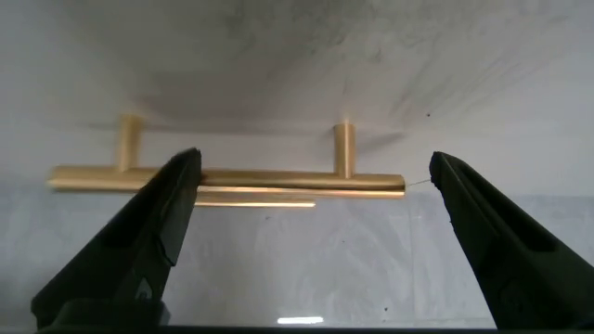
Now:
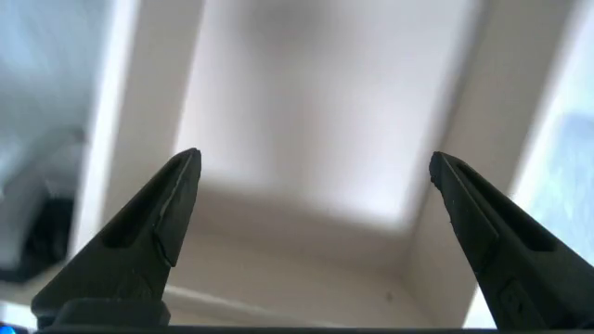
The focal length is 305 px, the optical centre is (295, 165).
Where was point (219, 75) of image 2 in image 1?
out of view
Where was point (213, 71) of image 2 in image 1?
out of view
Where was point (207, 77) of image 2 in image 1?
out of view
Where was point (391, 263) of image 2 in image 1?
out of view
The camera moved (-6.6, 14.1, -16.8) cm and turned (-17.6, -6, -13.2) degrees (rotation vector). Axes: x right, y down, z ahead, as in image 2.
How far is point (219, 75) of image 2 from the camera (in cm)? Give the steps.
Same point in image 1: out of view, so can't triangulate
Estimated depth ≈ 35.0 cm
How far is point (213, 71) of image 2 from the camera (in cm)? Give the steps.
Same point in image 1: out of view, so can't triangulate
Estimated depth ≈ 35.0 cm
